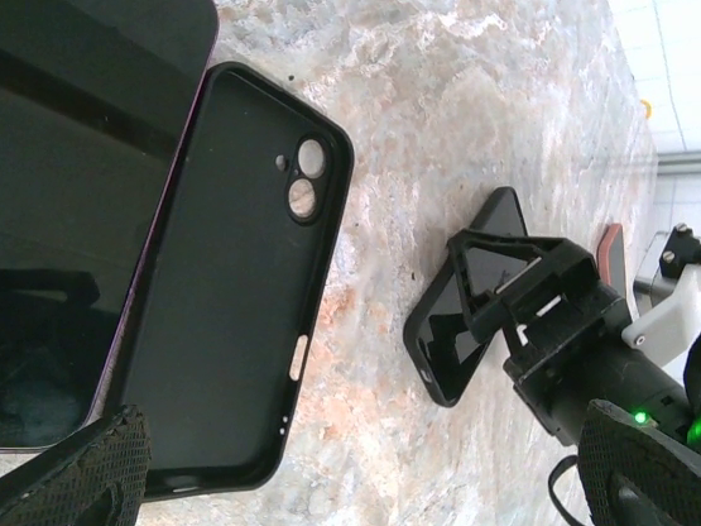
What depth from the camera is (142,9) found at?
5.64 inches

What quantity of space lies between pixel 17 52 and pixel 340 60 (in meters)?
0.134

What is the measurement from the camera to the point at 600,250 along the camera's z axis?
1.843ft

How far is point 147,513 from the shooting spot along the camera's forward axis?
0.547 ft

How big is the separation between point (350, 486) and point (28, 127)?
20.8 cm

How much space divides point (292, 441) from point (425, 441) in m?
0.114

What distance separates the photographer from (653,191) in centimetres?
81.1

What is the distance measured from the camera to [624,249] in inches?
24.38

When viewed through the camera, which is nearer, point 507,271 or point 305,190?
point 305,190

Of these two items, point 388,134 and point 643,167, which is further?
point 643,167

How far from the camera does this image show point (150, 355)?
0.524ft

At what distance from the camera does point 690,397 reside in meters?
0.202

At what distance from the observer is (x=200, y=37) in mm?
157

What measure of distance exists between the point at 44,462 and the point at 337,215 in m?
0.155

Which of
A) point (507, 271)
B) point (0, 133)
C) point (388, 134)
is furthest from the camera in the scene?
point (507, 271)

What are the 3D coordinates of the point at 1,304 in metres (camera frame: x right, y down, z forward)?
(-0.087, 0.010, 0.124)

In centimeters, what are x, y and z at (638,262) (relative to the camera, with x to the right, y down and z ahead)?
(44.1, -0.1, 74.5)

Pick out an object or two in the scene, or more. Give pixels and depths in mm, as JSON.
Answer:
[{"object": "bare dark phone", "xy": [442, 340], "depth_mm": 290}, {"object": "empty black phone case", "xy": [239, 283], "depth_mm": 184}]
